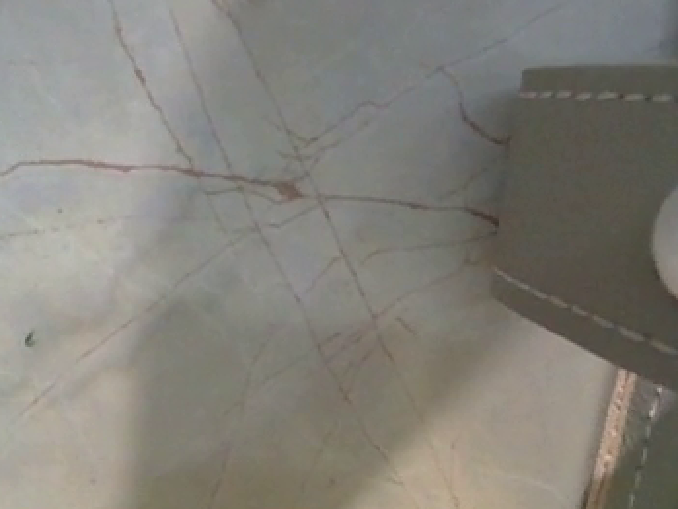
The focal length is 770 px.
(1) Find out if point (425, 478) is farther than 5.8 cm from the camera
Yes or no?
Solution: Yes
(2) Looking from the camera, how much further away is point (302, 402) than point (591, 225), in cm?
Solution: 2.1 cm
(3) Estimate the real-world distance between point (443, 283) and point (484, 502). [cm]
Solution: 2.7 cm
